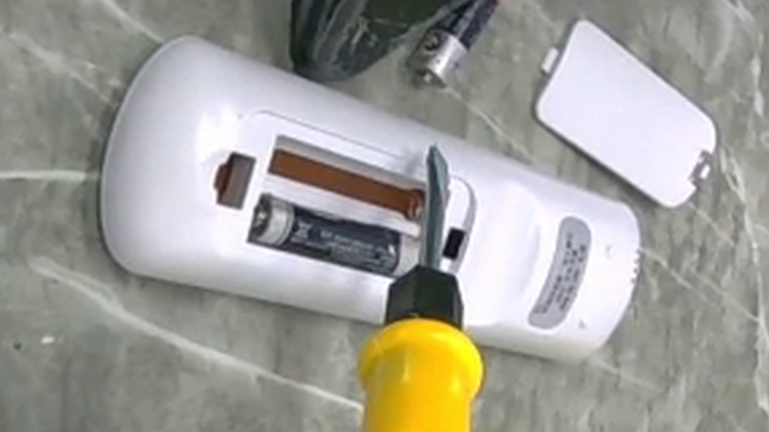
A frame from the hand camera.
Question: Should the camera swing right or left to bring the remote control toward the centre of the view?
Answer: Left

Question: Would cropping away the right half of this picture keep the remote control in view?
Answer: Yes

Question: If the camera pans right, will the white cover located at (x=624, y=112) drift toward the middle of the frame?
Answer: Yes

